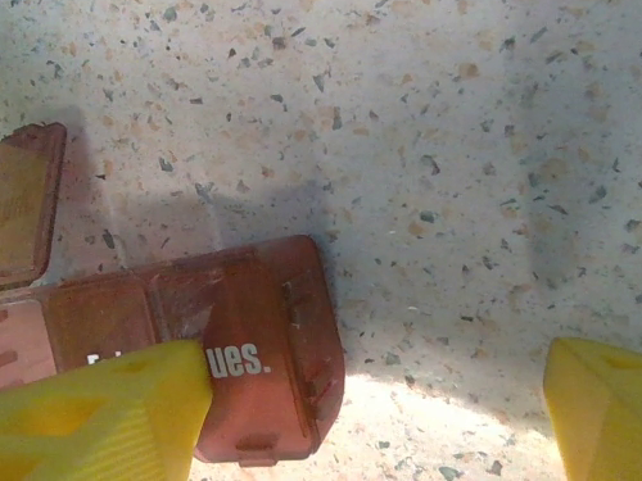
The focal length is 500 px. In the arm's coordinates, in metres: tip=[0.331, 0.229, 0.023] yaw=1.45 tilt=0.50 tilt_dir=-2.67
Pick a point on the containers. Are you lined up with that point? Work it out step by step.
Containers: pixel (256, 346)
Spot straight below the gripper: (391, 339)
Error right in the picture ~ -0.020 m
Error up in the picture ~ 0.005 m
Picture right, in the arm's axes = (cos(yaw), sin(yaw)) = (cos(1.45), sin(1.45)) = (0.121, 0.993)
Picture up, in the arm's axes = (-sin(yaw), cos(yaw)) = (-0.993, 0.121)
Move = error right * picture right + error up * picture up = -0.020 * (0.121, 0.993) + 0.005 * (-0.993, 0.121) = (-0.007, -0.019) m
Target = tip + move = (0.331, 0.229) + (-0.007, -0.019) = (0.324, 0.210) m
Length of the move = sqrt((-0.007)**2 + (-0.019)**2) = 0.02025 m
Lined up (within 0.02 m)? 0.02025 >= 0.02, so no
